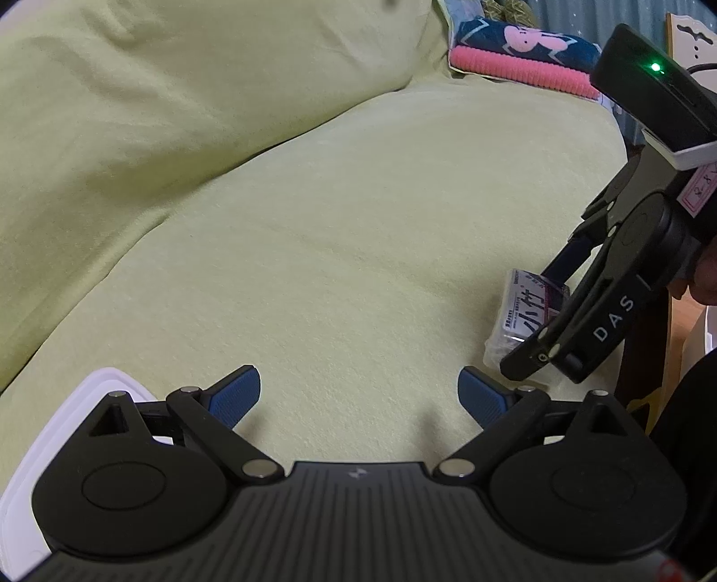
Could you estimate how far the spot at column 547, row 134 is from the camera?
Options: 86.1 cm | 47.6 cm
47.6 cm
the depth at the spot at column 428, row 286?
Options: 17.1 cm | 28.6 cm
28.6 cm
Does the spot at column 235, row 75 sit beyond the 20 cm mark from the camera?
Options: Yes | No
Yes
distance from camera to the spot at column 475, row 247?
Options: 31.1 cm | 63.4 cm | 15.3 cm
31.1 cm
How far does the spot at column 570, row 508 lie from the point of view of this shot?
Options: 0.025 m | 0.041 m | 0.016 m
0.041 m
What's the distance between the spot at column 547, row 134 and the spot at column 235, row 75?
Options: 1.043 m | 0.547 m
0.547 m
